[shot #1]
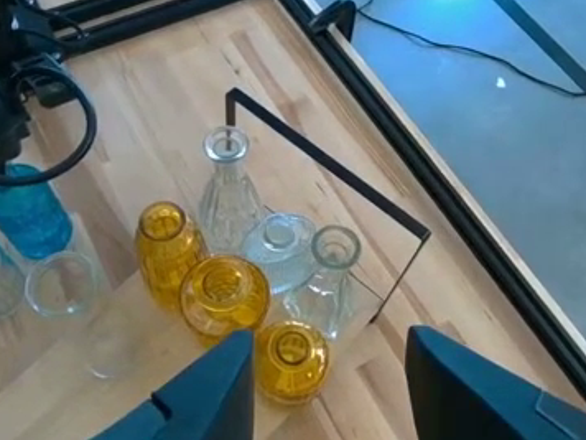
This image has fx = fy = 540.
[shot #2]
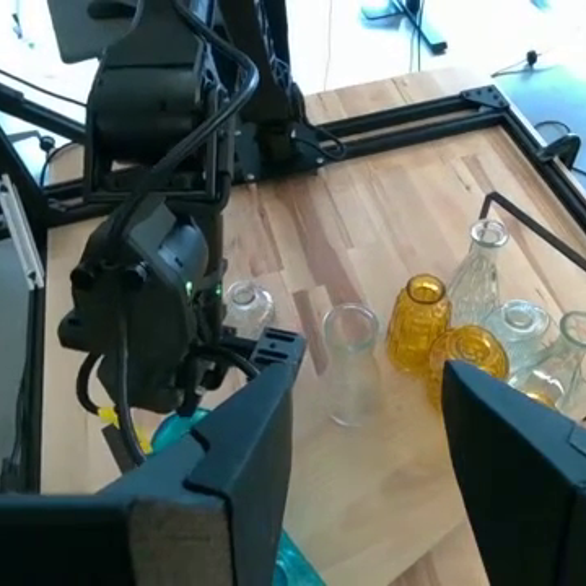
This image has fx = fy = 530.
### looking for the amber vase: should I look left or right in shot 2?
Right.

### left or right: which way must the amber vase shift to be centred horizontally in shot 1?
Right.

